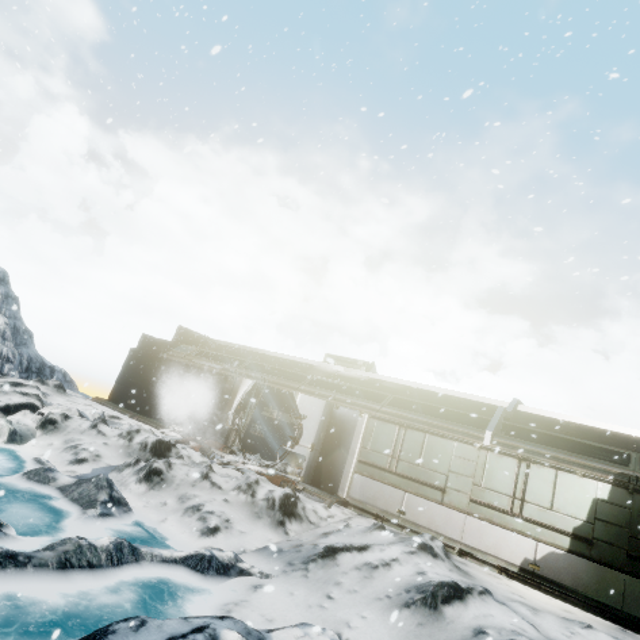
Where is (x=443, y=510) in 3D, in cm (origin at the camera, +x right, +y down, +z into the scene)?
(345, 528, 1200)

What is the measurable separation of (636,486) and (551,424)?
3484 mm

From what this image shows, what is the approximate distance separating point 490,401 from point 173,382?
44.5 feet

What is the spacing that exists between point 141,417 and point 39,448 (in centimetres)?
632

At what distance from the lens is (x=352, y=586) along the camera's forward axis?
826 cm

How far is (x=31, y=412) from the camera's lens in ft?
47.8

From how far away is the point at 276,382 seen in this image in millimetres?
17559

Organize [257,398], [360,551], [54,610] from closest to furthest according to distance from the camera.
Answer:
[54,610], [360,551], [257,398]

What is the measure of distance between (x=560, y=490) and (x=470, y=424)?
714 cm

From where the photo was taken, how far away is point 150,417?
20.2 meters

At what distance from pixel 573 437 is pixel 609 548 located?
2887 millimetres

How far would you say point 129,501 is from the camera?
435 inches

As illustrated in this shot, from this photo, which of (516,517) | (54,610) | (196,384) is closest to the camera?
(54,610)

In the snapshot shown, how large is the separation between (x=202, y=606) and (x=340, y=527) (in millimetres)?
5319

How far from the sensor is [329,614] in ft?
24.6

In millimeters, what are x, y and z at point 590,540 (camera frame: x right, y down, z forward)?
(6365, 5176, 9968)

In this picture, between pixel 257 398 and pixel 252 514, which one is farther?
pixel 257 398

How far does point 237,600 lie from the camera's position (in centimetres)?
757

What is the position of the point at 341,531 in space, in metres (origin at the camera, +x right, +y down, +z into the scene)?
(0.59, 5.21, 10.93)

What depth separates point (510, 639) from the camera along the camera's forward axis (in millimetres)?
6630

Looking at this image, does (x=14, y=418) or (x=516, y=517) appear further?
(x=14, y=418)

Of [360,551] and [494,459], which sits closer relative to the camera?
[360,551]

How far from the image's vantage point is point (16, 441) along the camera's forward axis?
523 inches
